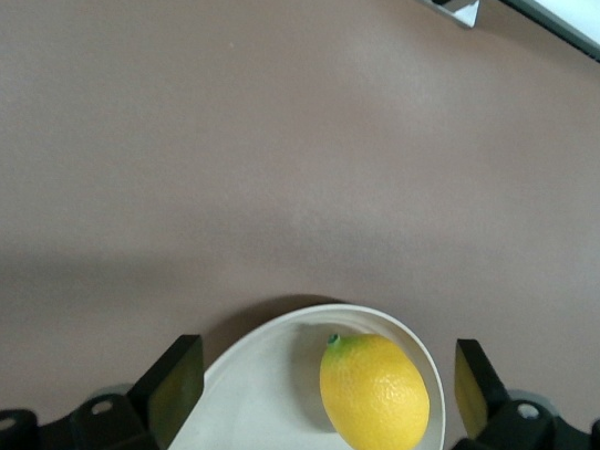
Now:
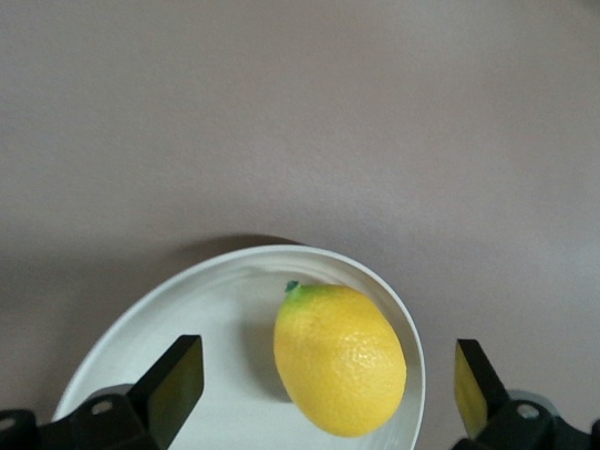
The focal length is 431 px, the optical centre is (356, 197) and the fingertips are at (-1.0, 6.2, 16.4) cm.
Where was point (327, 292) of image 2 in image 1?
[362, 342]
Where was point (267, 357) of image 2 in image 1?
[313, 396]
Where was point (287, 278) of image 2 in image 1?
[327, 330]
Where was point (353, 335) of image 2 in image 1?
[386, 377]
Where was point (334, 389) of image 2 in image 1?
[373, 422]
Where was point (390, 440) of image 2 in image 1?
out of view
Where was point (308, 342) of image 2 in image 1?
[350, 385]
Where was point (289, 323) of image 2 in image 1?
[333, 370]
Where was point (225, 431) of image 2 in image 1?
out of view
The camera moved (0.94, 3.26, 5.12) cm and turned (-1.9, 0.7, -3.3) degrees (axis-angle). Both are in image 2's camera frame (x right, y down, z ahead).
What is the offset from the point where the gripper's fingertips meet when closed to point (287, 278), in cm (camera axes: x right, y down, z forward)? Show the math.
Same point in image 1: (327, 330)
Lens distortion: small
Without the rotation = (327, 330) rotated by (1.9, -0.7, 3.3) degrees = (315, 313)
Shift in y = 313 - 278 = 35 px
Pixels from centre = 313 - 197 = 116 px
Depth = (focal length · move down - pixels from centre · move ahead) / shift = (431 · 3.26 - 116 · 5.12) / 35 = (1405.06 - 593.92) / 35 = 811.14 / 35 = 23.2 cm
Right of the camera = (x - centre x) · depth / focal length = (287 - 356) · 23.2 / 431 = -3.7 cm
Down from the camera = (y - centre y) · depth / focal length = (278 - 197) · 23.2 / 431 = 4.4 cm
From the fingertips = (right, down, depth) - fingertips = (-3.7, 4.4, 23.2) - (-1.0, 6.2, 16.4) = (-2.7, -1.8, 6.8) cm
Between the fingers? no
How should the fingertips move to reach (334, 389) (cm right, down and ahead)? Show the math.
Same point in image 1: (373, 422)
Lens distortion: small
Without the rotation = (373, 422) rotated by (1.9, -0.7, 3.3) degrees = (355, 405)
Shift in x = 355 - 334 = 21 px
Pixels from centre = 355 - 356 = -1 px
Depth = (focal length · move right - pixels from centre · move ahead) / shift = (431 · 0.94 - (-1) · 5.12) / 21 = (405.14 - (-5.12)) / 21 = 410.26 / 21 = 19.5 cm
Right of the camera = (x - centre x) · depth / focal length = (334 - 356) · 19.5 / 431 = -1.0 cm
Down from the camera = (y - centre y) · depth / focal length = (389 - 197) · 19.5 / 431 = 8.7 cm
From the fingertips = (right, down, depth) - fingertips = (-1.0, 8.7, 19.5) - (-1.0, 6.2, 16.4) = (0.0, 2.5, 3.1) cm
Between the fingers? no
